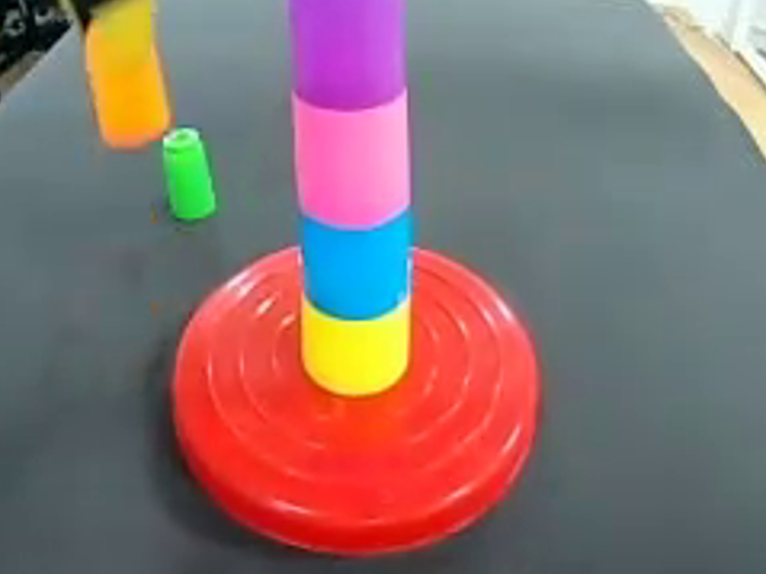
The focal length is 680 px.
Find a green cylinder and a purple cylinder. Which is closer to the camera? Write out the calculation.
Green cylinder: pixel (184, 174), depth ≈ 39.7 cm
Purple cylinder: pixel (347, 14), depth ≈ 18.0 cm
Depths: 18.0 < 39.7
Answer: purple cylinder
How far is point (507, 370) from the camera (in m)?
0.296
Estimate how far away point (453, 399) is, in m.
0.287
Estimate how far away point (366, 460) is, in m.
0.271
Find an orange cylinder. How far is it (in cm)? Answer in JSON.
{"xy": [129, 78], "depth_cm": 26.9}
